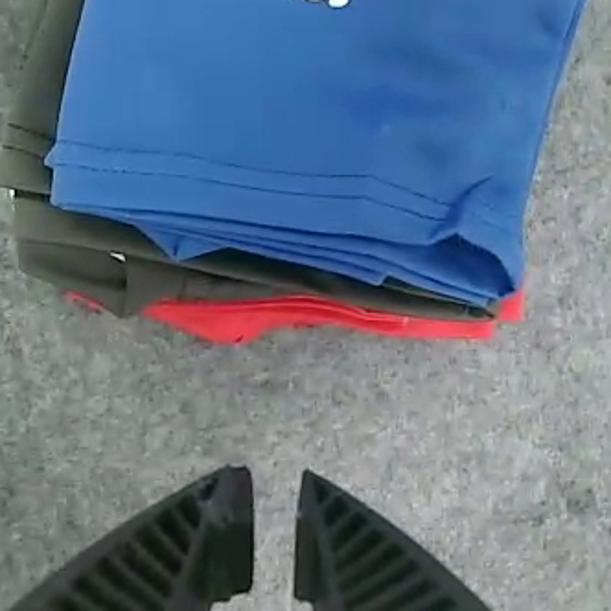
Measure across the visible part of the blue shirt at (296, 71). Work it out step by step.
True size ≈ 14.2 cm
Edge pixels: (76, 40), (550, 108)
Size in pixels = √((550 - 76)² + (108 - 40)²) = 479 px
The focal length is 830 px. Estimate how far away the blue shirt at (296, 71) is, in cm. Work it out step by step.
Depth = focal length · true size / size in pixels = 830 · 14.2 / 479 = 24.6 cm
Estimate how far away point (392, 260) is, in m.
0.238
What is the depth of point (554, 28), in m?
0.255
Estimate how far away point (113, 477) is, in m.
0.283
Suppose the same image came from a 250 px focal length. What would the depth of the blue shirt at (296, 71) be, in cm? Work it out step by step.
Depth = focal length · true size / size in pixels = 250 · 14.2 / 479 = 7.4 cm
